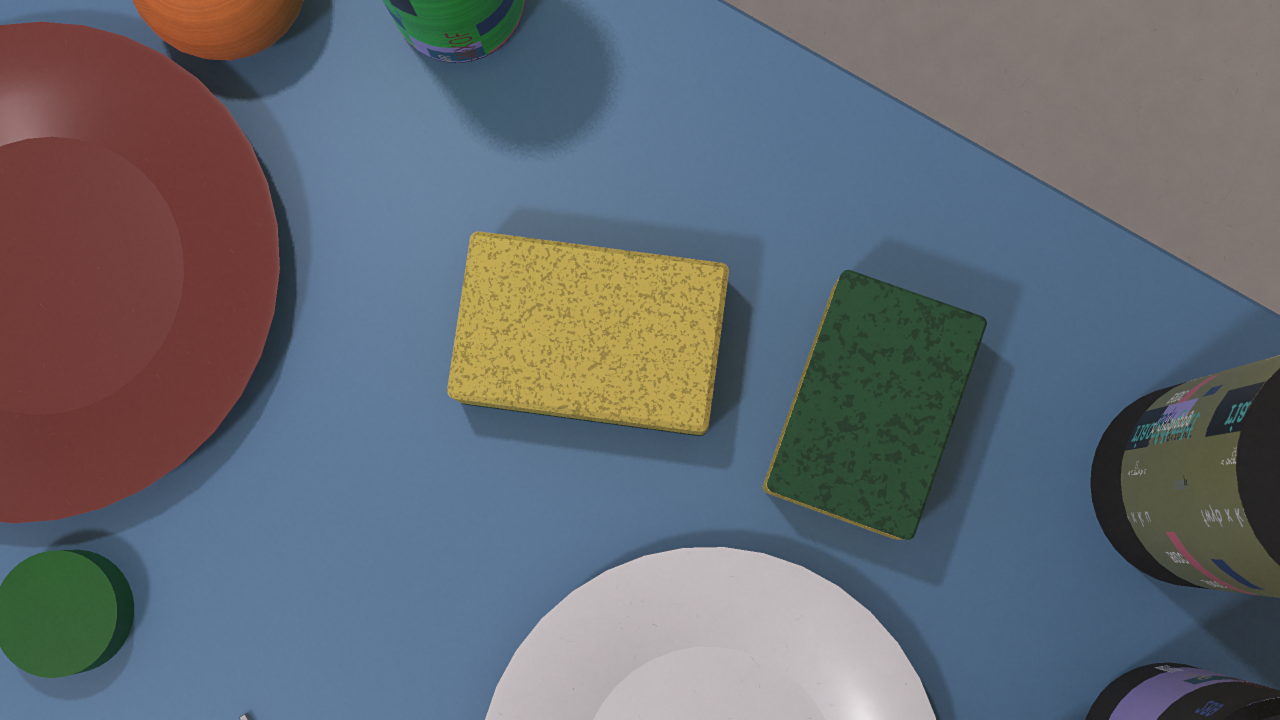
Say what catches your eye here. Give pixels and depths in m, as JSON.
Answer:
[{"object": "sponge", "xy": [875, 405], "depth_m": 0.535}]

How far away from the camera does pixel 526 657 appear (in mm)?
550

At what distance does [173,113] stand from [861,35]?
0.958 m

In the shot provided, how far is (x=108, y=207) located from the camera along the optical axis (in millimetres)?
584

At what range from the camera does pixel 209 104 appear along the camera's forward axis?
57.2 cm

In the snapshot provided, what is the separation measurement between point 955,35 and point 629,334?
97.5cm

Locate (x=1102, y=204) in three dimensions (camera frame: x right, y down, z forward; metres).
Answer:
(0.434, -0.146, 1.400)

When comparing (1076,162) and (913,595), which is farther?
(1076,162)

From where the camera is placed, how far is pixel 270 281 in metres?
0.564

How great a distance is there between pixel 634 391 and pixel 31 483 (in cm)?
23.1

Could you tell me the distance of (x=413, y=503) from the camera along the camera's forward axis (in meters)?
0.572

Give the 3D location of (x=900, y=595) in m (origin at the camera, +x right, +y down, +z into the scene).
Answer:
(0.098, 0.089, 0.563)

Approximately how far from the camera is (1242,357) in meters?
0.569

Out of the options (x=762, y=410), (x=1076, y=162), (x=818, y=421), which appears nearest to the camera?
(x=818, y=421)

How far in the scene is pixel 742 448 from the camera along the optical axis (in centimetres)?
57.0

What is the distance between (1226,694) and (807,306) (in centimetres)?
20.5

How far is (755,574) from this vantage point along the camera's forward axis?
55.2cm

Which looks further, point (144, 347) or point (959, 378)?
point (144, 347)
